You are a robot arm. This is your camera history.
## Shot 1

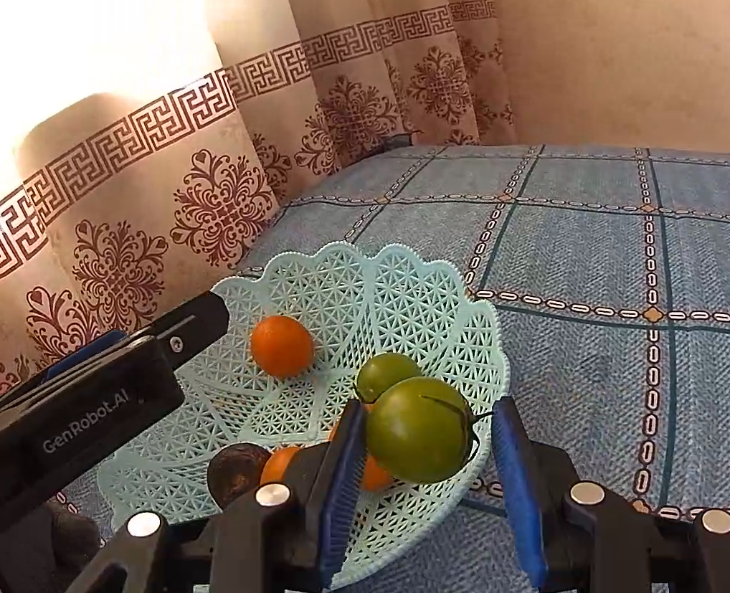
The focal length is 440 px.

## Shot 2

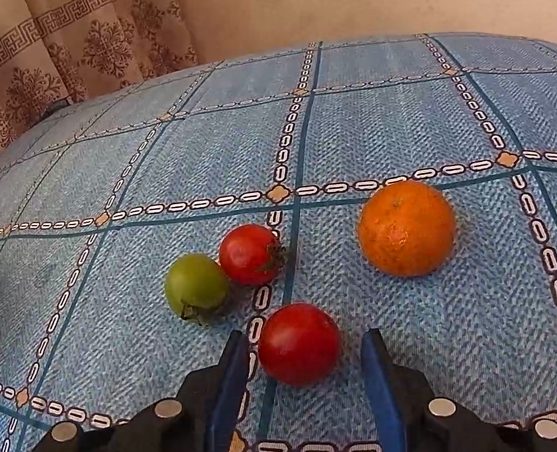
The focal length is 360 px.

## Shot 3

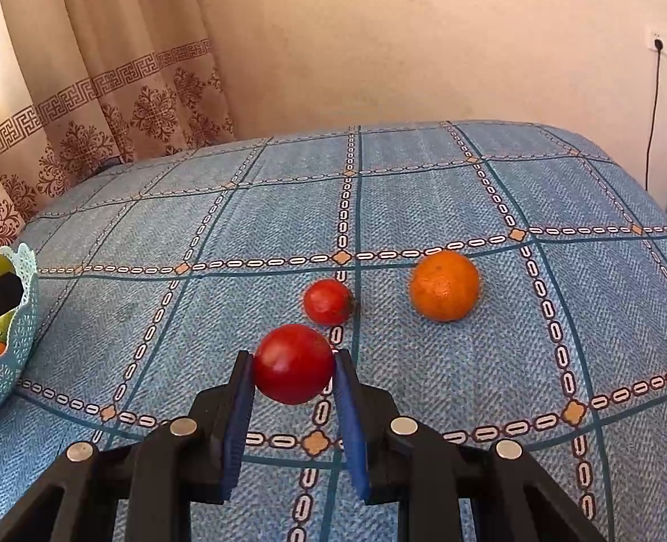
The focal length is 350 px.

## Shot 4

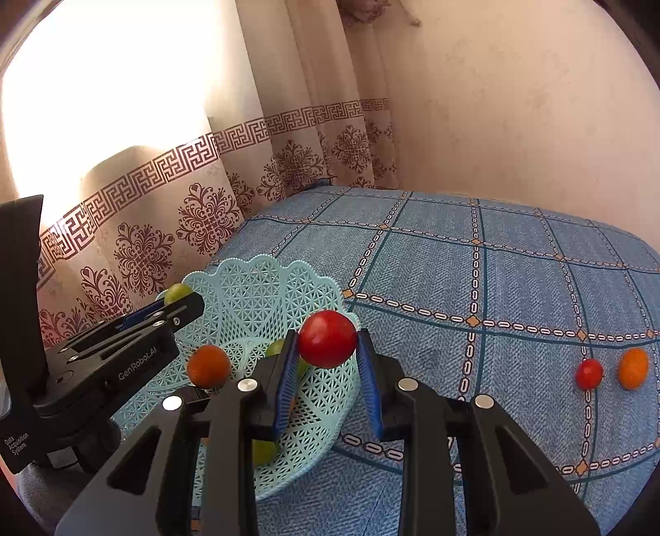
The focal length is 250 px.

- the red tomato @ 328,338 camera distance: 109 millimeters
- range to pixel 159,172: 324 millimeters
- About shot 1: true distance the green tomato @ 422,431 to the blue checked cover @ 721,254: 277 millimeters
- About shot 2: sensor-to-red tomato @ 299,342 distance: 110 millimeters
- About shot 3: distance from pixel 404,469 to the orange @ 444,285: 117 millimeters
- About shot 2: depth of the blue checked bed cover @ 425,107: 217 millimeters
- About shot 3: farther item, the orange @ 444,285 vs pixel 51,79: Pixel 51,79
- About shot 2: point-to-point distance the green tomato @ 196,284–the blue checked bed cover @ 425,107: 183 millimeters
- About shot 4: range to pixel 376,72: 736 millimeters
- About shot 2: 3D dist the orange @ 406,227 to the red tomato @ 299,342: 55 millimeters
